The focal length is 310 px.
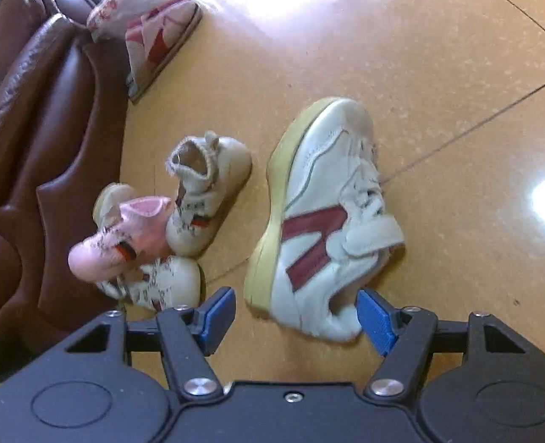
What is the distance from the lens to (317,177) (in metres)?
0.158

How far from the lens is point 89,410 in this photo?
0.145ft

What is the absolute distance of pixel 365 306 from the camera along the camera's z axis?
114 millimetres

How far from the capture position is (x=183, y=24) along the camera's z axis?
51.2 centimetres

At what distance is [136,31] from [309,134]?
58.7 centimetres

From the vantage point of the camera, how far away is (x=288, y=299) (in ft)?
0.541

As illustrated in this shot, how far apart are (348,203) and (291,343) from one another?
0.127 metres

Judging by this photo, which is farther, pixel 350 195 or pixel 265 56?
pixel 265 56

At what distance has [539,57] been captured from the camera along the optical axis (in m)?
0.142

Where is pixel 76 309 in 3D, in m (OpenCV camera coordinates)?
(-0.282, 0.122, 0.375)

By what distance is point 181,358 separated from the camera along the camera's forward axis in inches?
2.64

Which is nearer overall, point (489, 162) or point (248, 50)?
point (489, 162)

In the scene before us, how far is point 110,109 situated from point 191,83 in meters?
0.287

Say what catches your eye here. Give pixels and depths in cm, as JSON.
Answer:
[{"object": "brown sofa", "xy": [31, 185], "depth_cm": 39.6}, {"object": "floor", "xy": [483, 118], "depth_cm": 16.9}, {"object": "pink shoe", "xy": [124, 236], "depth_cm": 29.5}]

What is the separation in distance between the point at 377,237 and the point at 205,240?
0.202 m

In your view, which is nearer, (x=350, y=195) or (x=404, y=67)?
(x=350, y=195)

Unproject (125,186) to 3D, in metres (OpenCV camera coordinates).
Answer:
(-0.205, -0.049, 0.405)

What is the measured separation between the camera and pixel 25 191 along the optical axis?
0.384m
